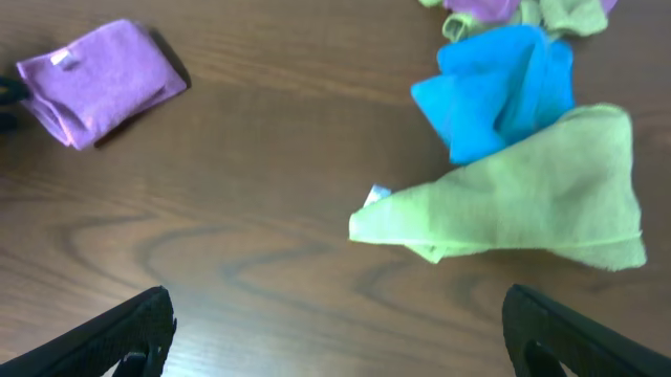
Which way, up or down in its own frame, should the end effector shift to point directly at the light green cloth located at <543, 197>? down
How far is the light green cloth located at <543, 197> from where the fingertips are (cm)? about 29.5 centimeters
